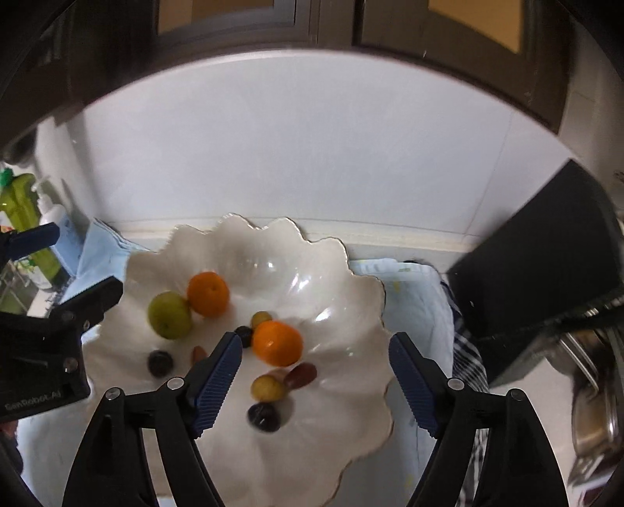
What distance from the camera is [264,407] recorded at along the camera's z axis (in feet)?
0.530

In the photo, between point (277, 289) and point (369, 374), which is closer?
point (369, 374)

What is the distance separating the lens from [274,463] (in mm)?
138

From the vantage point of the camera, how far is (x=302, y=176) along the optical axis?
23.7 cm

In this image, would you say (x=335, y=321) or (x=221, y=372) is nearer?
(x=221, y=372)

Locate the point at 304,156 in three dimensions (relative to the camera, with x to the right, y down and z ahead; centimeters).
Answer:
(-1.1, -11.1, 22.0)

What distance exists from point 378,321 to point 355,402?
6.8cm

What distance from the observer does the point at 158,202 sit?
0.827ft

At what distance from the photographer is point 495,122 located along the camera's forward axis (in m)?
0.165

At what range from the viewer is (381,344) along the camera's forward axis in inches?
6.93

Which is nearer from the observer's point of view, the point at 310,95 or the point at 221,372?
the point at 221,372

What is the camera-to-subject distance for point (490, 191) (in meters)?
0.230

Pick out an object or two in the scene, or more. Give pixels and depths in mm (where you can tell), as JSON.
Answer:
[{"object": "matte black box", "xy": [534, 281]}, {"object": "yellowish grape", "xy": [267, 387], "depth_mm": 174}]

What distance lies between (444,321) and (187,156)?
32.9cm

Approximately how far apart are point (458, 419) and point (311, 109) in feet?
0.770

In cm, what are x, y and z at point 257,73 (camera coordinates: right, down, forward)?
(-5.1, -17.0, 15.4)

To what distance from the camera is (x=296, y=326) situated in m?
0.234

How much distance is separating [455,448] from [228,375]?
0.288 ft
